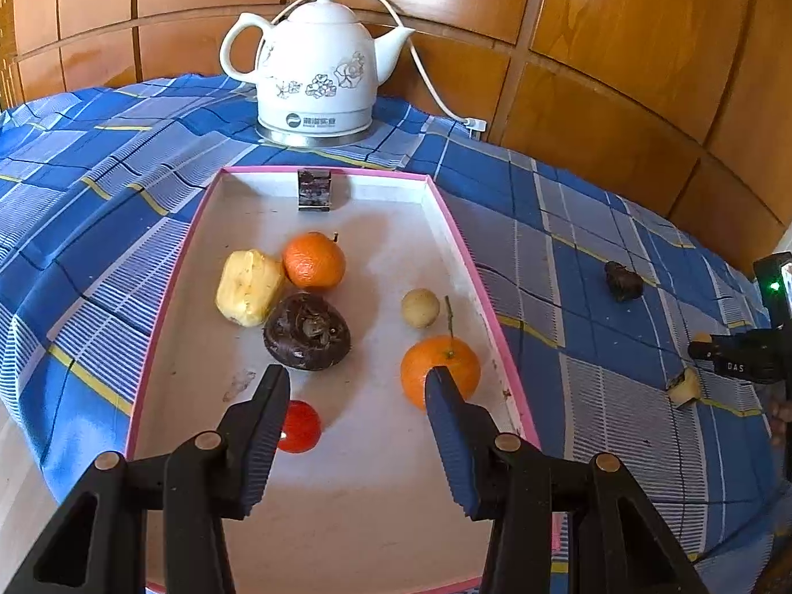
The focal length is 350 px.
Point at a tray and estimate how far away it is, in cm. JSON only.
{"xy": [357, 523], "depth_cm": 13.4}
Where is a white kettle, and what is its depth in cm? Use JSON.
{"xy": [318, 74], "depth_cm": 33.0}
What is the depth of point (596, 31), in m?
0.33
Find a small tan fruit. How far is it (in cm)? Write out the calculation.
Pixel: (420, 306)
Edges: (420, 288), (420, 328)
Span in the image = 328 - 288 = 40 px
Physical span: about 2.4 cm
Distance from the camera = focal length * physical span / span in the image = 350 * 2.4 / 40 = 21.0 cm
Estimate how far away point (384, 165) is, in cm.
36.3
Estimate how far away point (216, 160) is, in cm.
34.8
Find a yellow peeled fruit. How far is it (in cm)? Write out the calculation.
Pixel: (251, 280)
Edges: (233, 321), (262, 253)
Span in the image = sqrt((262 - 233)^2 + (321 - 253)^2) = 74 px
Physical span: about 4.3 cm
Distance from the camera = focal length * physical span / span in the image = 350 * 4.3 / 74 = 20.3 cm
